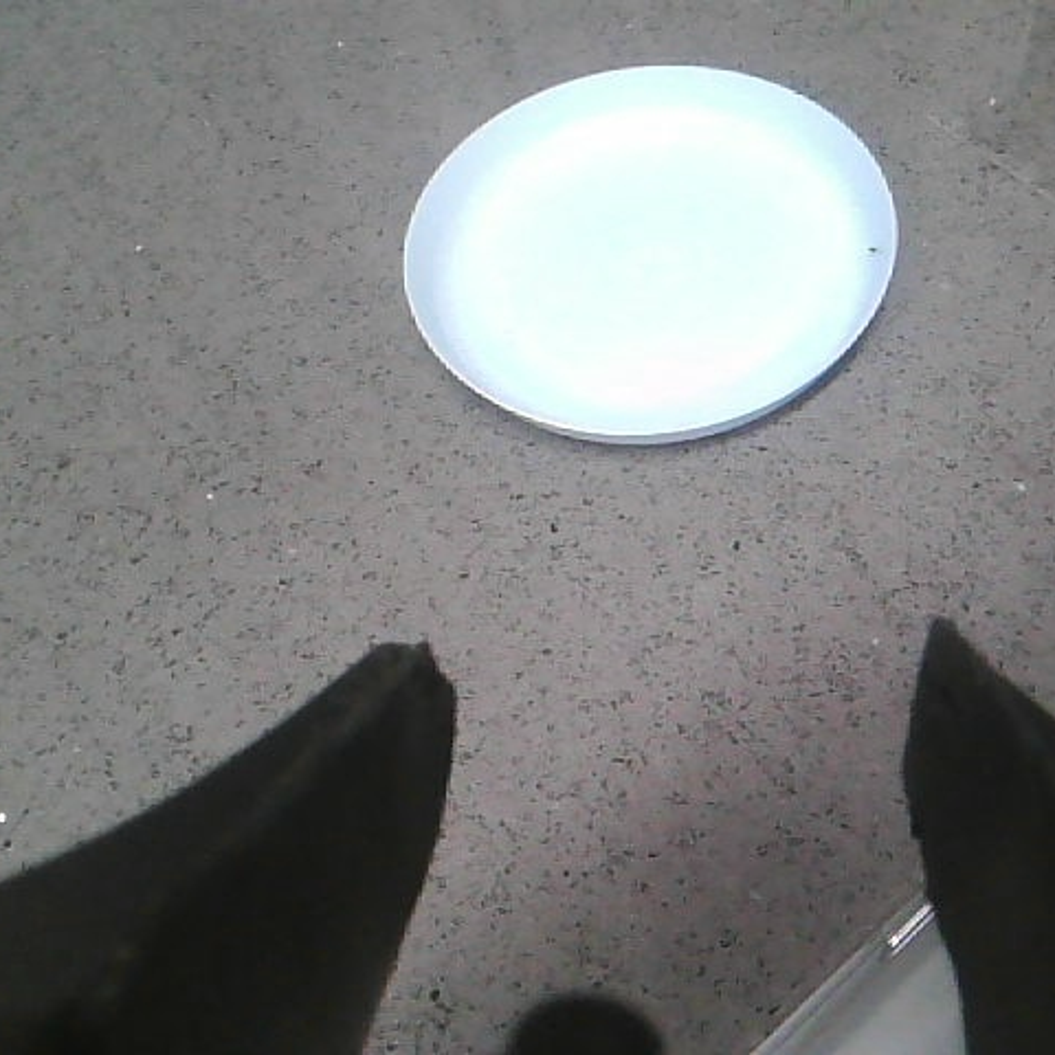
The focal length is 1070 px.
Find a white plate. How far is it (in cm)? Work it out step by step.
Location: (651, 416)
Endpoints: (403, 256), (895, 256)
Apparent size = 895 - 403 = 492 px
Physical size: about 18.3 cm
Distance = focal length * physical size / apparent size = 1070 * 18.3 / 492 = 39.8 cm
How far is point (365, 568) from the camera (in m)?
0.358
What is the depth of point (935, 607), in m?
0.336
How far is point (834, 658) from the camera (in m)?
0.330
